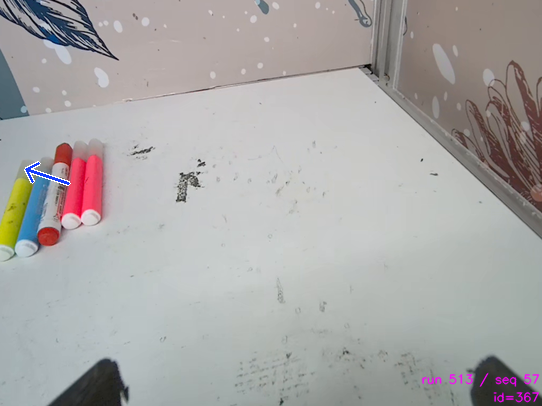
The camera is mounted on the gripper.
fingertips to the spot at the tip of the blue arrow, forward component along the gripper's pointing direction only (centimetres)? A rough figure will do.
28 centimeters

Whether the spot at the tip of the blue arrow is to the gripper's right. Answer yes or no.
no

